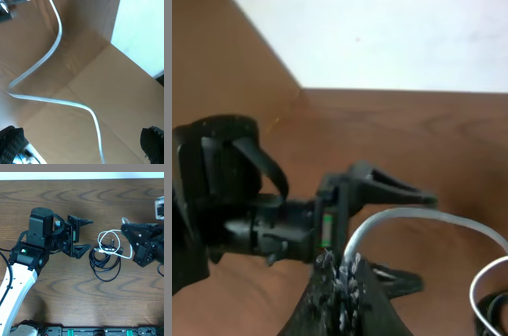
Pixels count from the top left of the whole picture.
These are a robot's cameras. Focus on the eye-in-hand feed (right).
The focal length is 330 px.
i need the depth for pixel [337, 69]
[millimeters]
The camera is 941 mm from pixel [337, 69].
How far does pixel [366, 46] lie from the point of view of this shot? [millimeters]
800 mm, roughly.
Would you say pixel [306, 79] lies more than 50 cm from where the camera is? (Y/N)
Y.
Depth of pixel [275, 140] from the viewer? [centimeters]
Depth: 103.2 cm.
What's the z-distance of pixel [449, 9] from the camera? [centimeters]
Approximately 60.5 cm.
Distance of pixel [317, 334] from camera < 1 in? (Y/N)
N.
